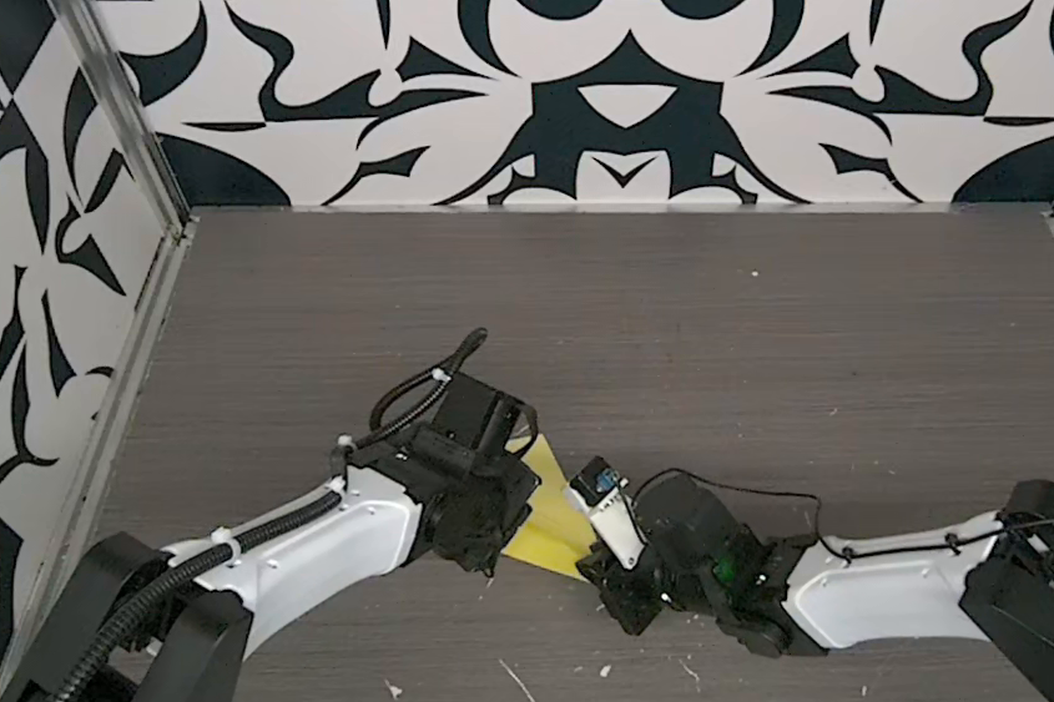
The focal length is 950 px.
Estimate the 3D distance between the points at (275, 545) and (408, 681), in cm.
39.4
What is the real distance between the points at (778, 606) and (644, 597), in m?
0.17
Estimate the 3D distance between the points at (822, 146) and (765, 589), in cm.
70.2
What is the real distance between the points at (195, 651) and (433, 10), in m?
0.79
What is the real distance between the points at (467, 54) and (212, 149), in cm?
36.2
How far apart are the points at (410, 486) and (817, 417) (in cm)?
55.5
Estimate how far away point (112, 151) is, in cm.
115.0
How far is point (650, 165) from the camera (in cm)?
124.1
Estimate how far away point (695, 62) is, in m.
1.12
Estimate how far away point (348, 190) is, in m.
1.27
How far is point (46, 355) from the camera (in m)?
1.01
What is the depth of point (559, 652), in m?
0.88
